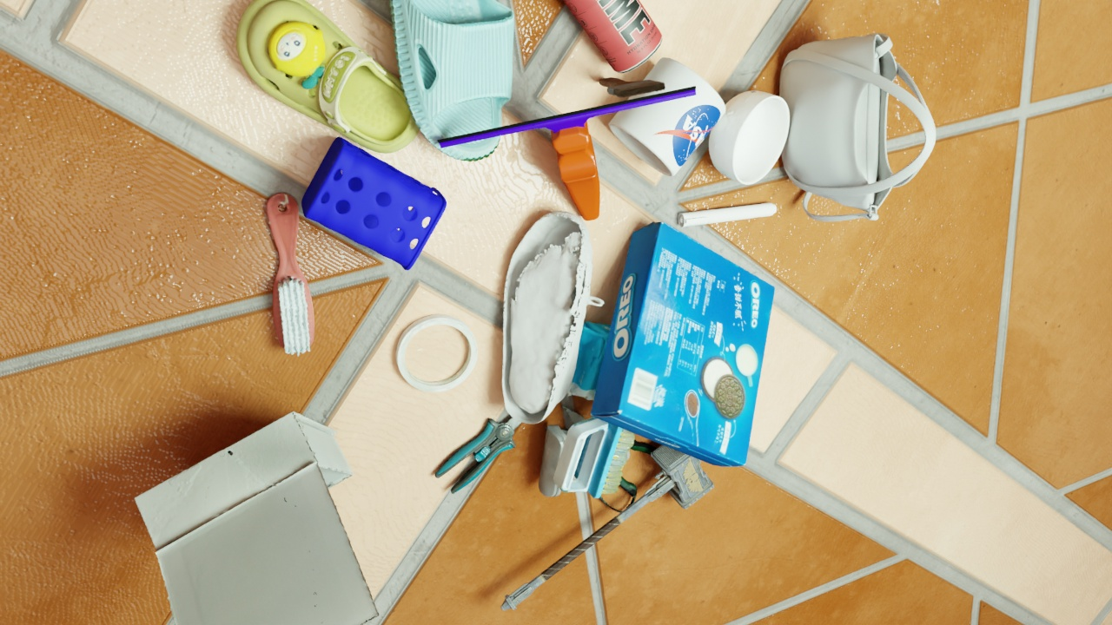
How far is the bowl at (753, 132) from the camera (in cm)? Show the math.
Edge pixels: (749, 90), (749, 185)
Real size parallel to the image plane ≈ 10.9 cm
Size in the image = 185 − 90 = 95 px
Focal length ≈ 800 px
Depth = focal length × real size / size in the image = 800 × 10.9 / 95 = 91.8 cm
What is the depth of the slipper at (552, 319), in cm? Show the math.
Edge pixels: (548, 213), (544, 419)
Real size parallel to the image plane ≈ 23.7 cm
Size in the image = √((548 − 544)² + (419 − 213)²) = 206 px
Depth = focal length × real size / size in the image = 800 × 23.7 / 206 = 92.0 cm
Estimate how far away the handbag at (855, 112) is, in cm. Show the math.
Edge pixels: (858, 36), (857, 218)
Real size parallel to the image plane ≈ 20.2 cm
Size in the image = √((858 − 857)² + (218 − 36)²) = 182 px
Depth = focal length × real size / size in the image = 800 × 20.2 / 182 = 88.8 cm
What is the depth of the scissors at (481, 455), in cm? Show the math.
Edge pixels: (450, 489), (515, 429)
Real size parallel to the image plane ≈ 10.9 cm
Size in the image = √((515 − 450)² + (489 − 429)²) = 88 px
Depth = focal length × real size / size in the image = 800 × 10.9 / 88 = 99.1 cm
